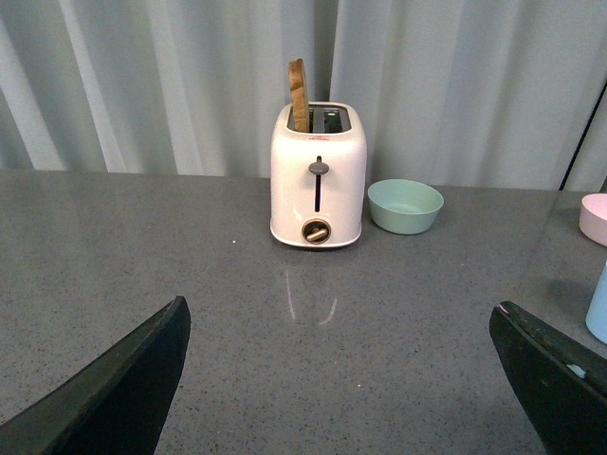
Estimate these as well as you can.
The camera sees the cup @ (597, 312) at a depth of 41.0 cm.
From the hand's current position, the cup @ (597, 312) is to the right.
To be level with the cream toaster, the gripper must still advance 35.1 cm.
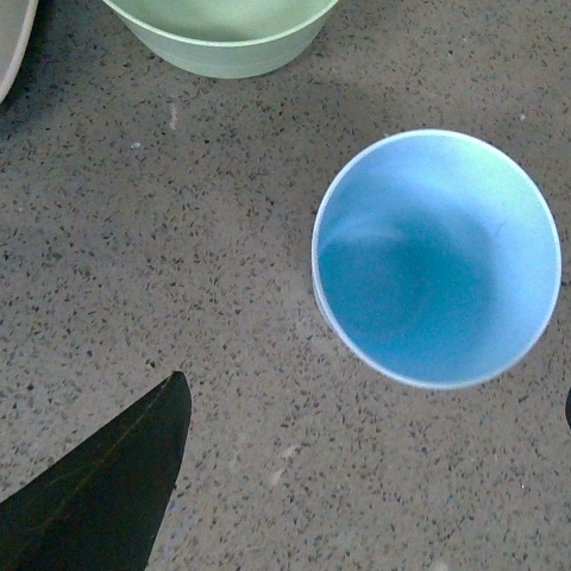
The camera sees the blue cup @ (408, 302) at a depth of 21.8 cm.
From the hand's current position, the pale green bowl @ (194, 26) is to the left.
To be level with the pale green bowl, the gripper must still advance 17.5 cm.
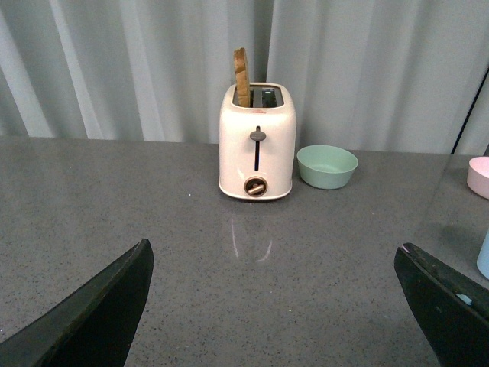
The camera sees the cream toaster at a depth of 45.3 cm.
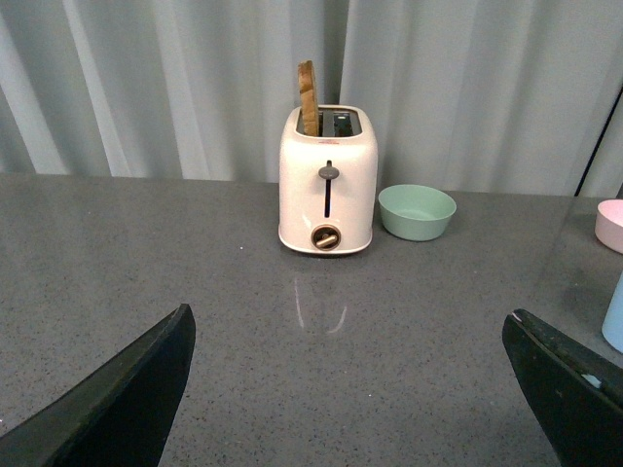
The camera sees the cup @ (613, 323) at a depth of 41.3 cm.
